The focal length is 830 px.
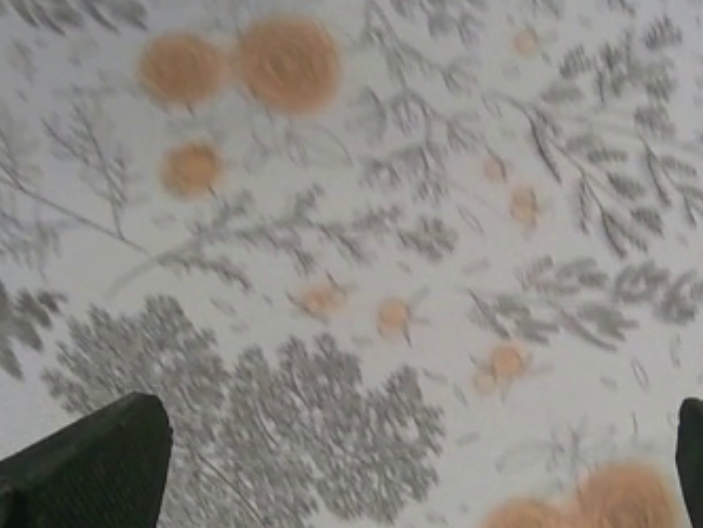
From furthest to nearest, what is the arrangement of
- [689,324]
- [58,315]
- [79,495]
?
[689,324] > [58,315] > [79,495]

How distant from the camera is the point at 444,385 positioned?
0.314 m

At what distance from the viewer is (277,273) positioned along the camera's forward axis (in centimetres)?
31.4

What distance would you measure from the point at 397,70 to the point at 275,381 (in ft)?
0.428

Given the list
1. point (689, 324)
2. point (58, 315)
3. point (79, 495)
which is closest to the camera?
point (79, 495)

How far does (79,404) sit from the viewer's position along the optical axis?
0.300 meters

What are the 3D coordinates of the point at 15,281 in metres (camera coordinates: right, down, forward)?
(-0.120, 0.007, 0.304)

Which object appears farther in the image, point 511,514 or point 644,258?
point 644,258

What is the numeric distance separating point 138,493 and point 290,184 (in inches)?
7.84

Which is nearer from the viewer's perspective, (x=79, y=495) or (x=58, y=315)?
(x=79, y=495)

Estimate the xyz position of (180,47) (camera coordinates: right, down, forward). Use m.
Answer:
(-0.064, -0.082, 0.323)

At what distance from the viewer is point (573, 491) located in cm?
31.3

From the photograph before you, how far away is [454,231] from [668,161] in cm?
9.7

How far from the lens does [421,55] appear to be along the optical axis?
0.333 metres

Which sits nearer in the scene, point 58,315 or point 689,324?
point 58,315

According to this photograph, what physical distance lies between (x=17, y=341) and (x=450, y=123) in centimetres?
18.1

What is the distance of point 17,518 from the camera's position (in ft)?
0.313

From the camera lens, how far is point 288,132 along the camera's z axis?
1.058 ft

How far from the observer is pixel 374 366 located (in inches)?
12.30

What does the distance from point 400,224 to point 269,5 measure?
3.91 inches

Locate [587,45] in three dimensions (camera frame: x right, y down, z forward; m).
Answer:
(0.098, -0.091, 0.342)

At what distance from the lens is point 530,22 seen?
0.340 metres

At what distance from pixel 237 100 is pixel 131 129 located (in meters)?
0.041
